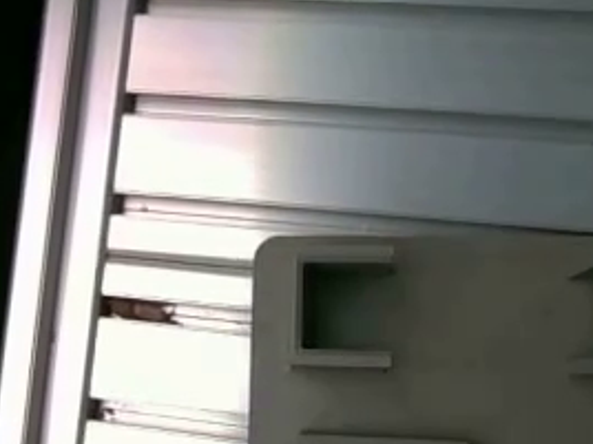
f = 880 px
**In this image, is the point at (286, 9) over 20 cm away from the camera? True or false?**
True.

**Please tell me the depth of the point at (414, 120) as seen from the camera.**
33.3 cm.

**Find the distance between the point at (410, 237) and the camera.**
31.7 cm.

